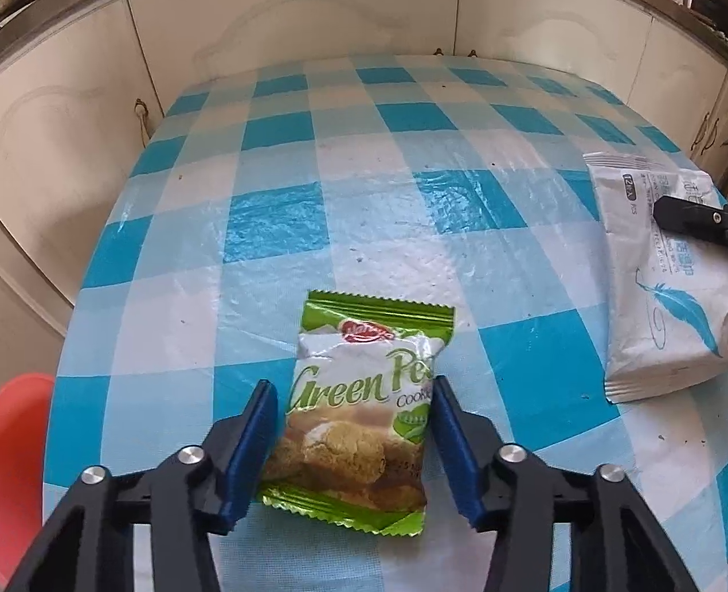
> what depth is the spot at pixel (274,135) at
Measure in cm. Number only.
24.6
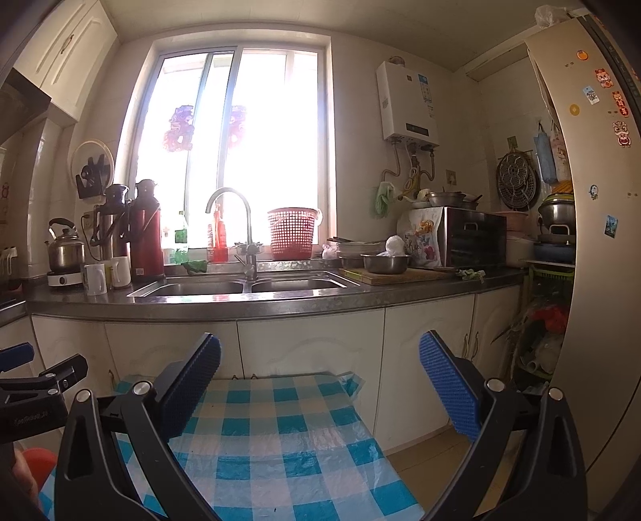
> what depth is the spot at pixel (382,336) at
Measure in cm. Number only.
68.6
